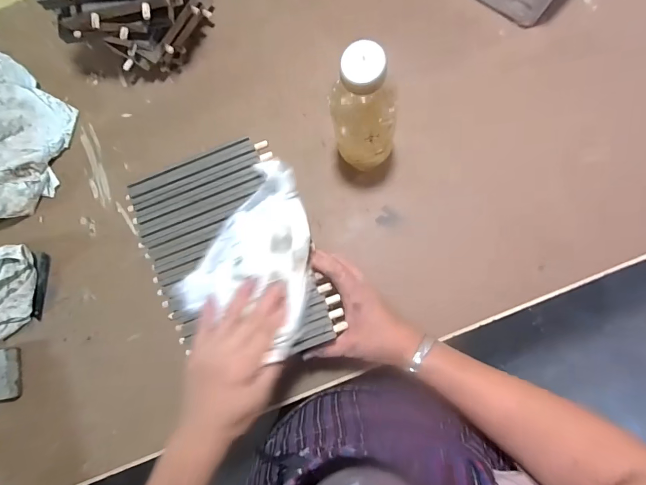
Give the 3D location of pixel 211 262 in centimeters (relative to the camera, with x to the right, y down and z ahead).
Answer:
(-11.9, 2.2, 39.2)

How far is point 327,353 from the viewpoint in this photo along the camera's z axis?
0.412 meters

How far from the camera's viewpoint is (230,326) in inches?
14.94

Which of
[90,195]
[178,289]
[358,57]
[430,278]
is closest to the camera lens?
[358,57]

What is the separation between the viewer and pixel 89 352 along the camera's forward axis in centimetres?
53.4

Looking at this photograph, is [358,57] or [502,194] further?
[502,194]

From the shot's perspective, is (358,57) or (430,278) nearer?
(358,57)

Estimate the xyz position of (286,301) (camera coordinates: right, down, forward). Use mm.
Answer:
(-38, 61, 380)

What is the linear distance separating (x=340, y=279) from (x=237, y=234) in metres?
0.120

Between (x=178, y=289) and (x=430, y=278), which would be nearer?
(x=178, y=289)

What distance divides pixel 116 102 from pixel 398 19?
0.441m

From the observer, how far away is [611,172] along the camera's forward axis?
1.714ft

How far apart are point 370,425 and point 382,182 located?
31.4 cm

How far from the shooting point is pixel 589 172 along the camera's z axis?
1.723ft

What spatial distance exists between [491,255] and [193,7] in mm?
536

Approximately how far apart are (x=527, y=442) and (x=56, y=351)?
2.024 ft

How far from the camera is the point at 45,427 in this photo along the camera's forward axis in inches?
20.90

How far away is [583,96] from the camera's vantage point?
534 millimetres

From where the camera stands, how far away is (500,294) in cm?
49.8

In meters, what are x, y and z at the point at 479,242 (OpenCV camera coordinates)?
(0.214, 0.001, 0.525)

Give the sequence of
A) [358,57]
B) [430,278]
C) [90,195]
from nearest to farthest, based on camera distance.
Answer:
[358,57], [430,278], [90,195]

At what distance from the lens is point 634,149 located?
525 mm

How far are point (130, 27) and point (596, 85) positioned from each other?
2.038ft
